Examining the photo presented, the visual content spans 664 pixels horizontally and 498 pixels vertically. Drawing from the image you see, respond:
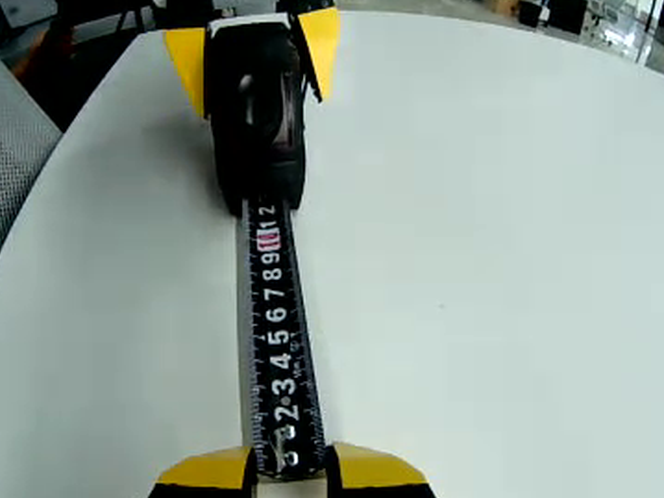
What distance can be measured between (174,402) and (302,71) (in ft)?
0.546

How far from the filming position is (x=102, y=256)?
17.7 cm

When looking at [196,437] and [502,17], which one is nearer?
[196,437]

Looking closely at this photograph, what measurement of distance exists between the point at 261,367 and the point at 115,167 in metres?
0.181

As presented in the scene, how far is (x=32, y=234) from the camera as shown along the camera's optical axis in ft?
0.610

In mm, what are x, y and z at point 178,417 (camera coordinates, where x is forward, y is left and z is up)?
(128, 56, -63)

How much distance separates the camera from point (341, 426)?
131mm

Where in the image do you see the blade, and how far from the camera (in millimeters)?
(280, 348), 137 millimeters

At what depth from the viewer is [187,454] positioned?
119 mm

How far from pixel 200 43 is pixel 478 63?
327 mm

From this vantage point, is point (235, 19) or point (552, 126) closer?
point (552, 126)

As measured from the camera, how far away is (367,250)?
0.188 meters

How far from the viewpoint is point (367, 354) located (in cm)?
15.2

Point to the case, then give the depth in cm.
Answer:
[269, 134], 17.0 cm

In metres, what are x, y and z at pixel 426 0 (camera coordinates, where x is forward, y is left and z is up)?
(3.379, -1.044, 2.530)

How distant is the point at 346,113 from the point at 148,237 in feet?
0.546

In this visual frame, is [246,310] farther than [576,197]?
No

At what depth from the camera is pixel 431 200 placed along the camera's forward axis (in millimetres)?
216

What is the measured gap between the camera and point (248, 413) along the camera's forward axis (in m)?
0.131
